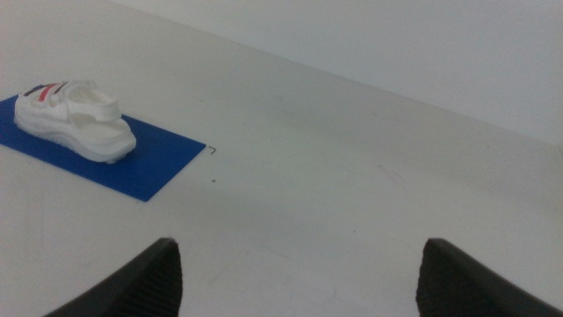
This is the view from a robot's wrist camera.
The left-right offset of the shoe located at (67, 114) with respect to the end effector is 7.5 in left.
